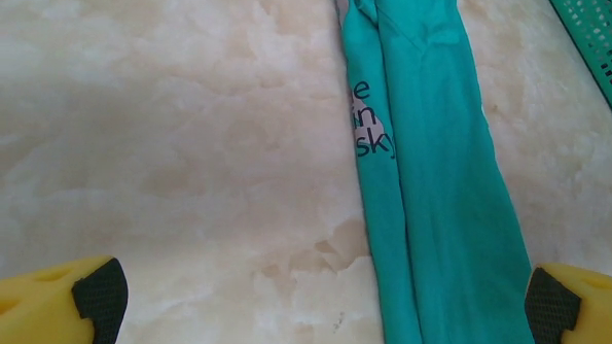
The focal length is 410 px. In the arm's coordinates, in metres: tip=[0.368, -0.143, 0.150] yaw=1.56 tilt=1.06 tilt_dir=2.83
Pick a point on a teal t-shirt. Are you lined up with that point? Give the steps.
Teal t-shirt: pixel (432, 139)
Going straight down, the gripper lands at: (195, 323)
Error right in the image ≈ 0.158 m
Error up in the image ≈ 0.138 m
Image right, in the arm's axes = (cos(yaw), sin(yaw)) = (cos(1.56), sin(1.56)) = (0.011, 1.000)
Image up, in the arm's axes = (-sin(yaw), cos(yaw)) = (-1.000, 0.011)
Move = error right * image right + error up * image up = 0.158 * (0.011, 1.000) + 0.138 * (-1.000, 0.011) = (-0.136, 0.160) m
Goal = tip + move = (0.368, -0.143) + (-0.136, 0.160) = (0.232, 0.017) m
Distance to move = sqrt((-0.136)^2 + 0.160^2) = 0.210 m
Lined up (within 0.02 m)? 0.210 >= 0.02, so no
